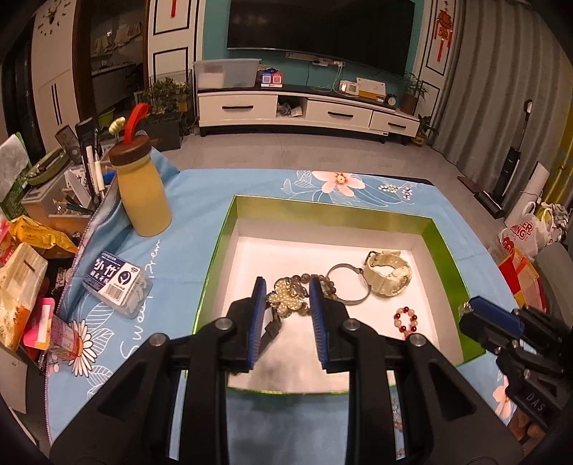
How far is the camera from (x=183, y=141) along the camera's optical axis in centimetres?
153.2

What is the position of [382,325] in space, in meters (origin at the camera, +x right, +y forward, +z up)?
(0.114, 0.225, -0.118)

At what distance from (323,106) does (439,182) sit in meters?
1.184

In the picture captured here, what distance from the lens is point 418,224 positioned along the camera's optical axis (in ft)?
0.897

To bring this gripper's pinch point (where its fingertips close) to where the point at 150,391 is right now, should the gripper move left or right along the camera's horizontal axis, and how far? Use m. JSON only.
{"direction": "left", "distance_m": 0.039}

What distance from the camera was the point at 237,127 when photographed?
1636 mm

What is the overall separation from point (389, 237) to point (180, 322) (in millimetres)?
293

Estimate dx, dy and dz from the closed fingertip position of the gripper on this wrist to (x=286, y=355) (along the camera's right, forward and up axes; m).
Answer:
(0.000, 0.065, -0.095)

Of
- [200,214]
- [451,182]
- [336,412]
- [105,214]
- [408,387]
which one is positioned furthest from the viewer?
[451,182]

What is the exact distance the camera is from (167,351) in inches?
2.47

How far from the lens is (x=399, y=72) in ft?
5.144

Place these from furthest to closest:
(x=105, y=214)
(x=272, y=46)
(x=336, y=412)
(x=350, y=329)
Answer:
1. (x=272, y=46)
2. (x=105, y=214)
3. (x=336, y=412)
4. (x=350, y=329)

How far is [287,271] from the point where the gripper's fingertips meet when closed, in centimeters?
14.1

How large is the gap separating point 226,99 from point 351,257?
61.38 inches

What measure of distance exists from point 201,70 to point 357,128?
1378mm

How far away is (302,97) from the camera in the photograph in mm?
1565

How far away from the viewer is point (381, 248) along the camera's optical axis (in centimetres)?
30.8

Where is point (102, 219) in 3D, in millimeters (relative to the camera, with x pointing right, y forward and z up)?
(-246, 217, 10)

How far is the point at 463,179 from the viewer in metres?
1.657

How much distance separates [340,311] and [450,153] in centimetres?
279.6

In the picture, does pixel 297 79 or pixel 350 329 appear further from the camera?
pixel 297 79

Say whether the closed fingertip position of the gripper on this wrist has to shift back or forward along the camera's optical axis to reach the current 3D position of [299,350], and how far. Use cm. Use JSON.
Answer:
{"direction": "forward", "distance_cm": 7.0}

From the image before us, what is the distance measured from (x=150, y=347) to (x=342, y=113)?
6.301 feet

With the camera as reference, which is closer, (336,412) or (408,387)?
(408,387)

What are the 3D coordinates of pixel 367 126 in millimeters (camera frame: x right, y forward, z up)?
(725, 1739, 902)

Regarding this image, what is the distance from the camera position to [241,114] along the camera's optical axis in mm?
1505

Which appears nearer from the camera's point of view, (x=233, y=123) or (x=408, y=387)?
(x=408, y=387)
